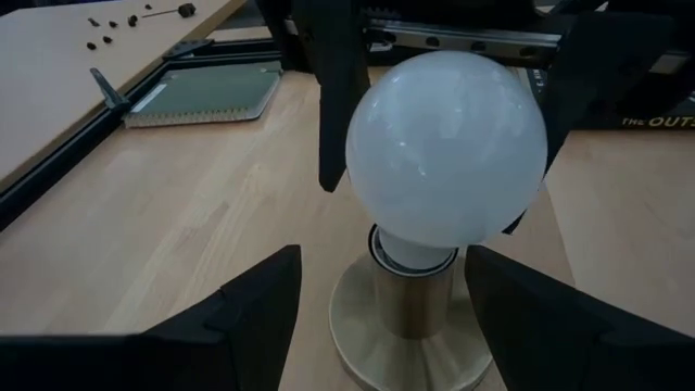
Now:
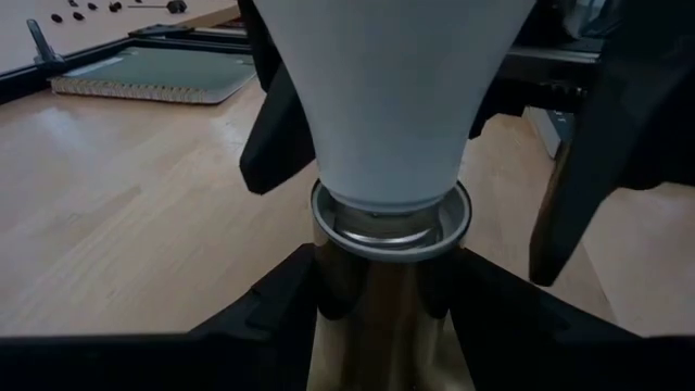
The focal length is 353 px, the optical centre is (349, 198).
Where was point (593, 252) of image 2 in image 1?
[557, 206]
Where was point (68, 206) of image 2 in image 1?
[185, 224]
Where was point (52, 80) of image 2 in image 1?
[125, 119]
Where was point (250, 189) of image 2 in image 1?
moved
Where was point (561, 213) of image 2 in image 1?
moved
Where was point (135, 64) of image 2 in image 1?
[179, 89]
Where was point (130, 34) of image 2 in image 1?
[164, 58]
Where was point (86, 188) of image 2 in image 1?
[190, 208]
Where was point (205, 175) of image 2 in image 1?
[269, 185]
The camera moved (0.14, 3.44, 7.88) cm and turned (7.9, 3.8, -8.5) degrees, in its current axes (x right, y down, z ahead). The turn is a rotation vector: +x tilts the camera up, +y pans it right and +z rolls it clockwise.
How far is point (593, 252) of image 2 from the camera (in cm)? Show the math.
Match in image 1: (557, 206)
Lens distortion: small
Without the rotation = (557, 206) rotated by (-7.9, -3.8, 8.5) degrees = (523, 282)
Disparity in x = 523 - 593 = -70 px
Pixels from centre = 523 - 349 = 174 px
Depth = (focal length * move right - pixels from centre * move ahead) / disparity = (353 * 0.14 - 174 * 7.88) / (-70) = (49.42 - 1371.12) / (-70) = -1321.7 / (-70) = 18.9 cm
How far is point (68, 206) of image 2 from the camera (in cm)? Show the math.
Match in image 1: (185, 224)
Lens distortion: small
Without the rotation = (185, 224) rotated by (-7.9, -3.8, 8.5) degrees = (147, 248)
Disparity in x = 147 - 68 = 79 px
Pixels from centre = 147 - 349 = -202 px
Depth = (focal length * move right - pixels from centre * move ahead) / disparity = (353 * 0.14 - (-202) * 7.88) / 79 = (49.42 - (-1591.76)) / 79 = 1641.18 / 79 = 20.8 cm
